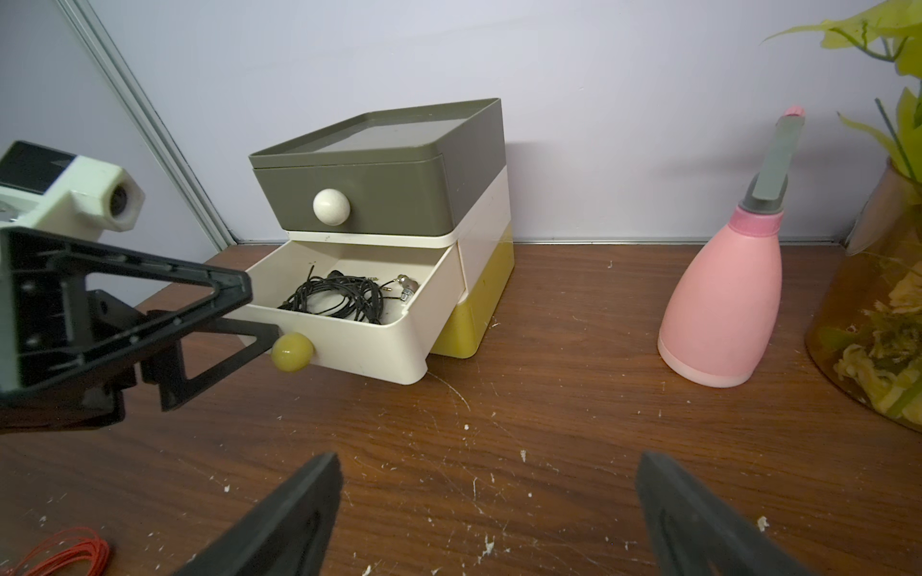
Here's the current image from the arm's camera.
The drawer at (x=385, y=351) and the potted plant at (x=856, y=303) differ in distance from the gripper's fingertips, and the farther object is the potted plant.
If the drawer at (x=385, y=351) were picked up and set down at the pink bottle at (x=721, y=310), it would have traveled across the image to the right.
